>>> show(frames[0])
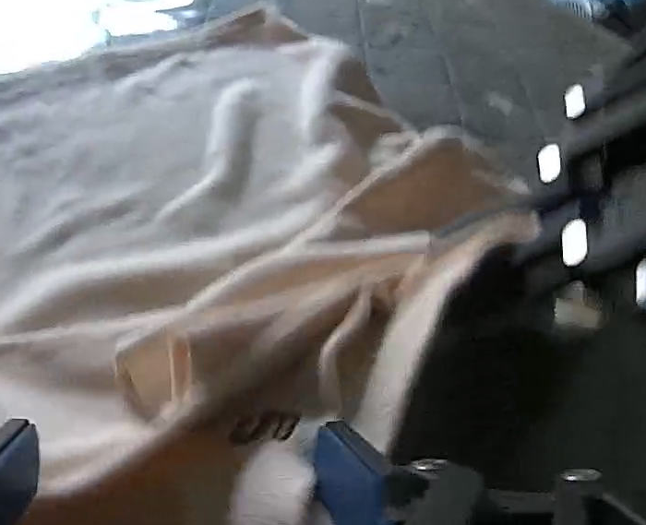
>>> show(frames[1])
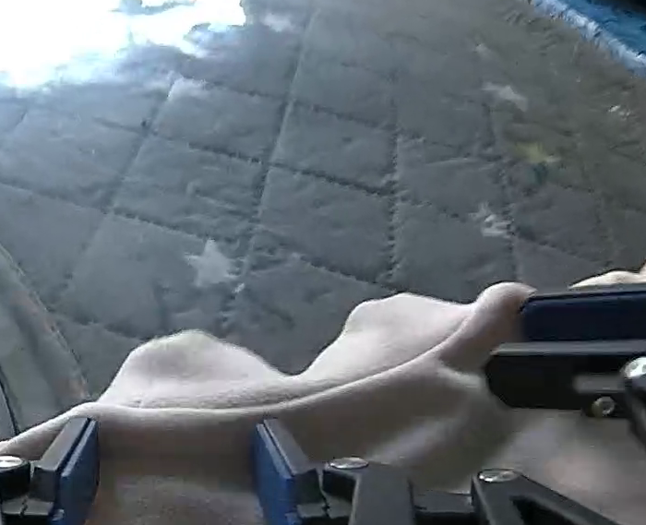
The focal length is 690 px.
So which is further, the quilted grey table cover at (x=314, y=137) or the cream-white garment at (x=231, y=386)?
the quilted grey table cover

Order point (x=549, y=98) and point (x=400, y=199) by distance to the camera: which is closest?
point (x=400, y=199)

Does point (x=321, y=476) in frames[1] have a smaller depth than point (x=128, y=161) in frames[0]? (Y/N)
Y

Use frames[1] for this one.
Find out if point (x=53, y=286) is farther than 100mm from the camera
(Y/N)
Y

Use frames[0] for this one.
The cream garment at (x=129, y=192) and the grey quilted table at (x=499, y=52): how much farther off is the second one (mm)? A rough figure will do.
170mm

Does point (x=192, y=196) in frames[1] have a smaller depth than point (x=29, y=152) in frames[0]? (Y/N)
Y

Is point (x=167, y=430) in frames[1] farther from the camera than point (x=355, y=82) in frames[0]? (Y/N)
N

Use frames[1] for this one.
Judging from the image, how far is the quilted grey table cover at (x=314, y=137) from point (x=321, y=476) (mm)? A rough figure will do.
223mm

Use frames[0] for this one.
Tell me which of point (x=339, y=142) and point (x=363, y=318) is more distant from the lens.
point (x=339, y=142)

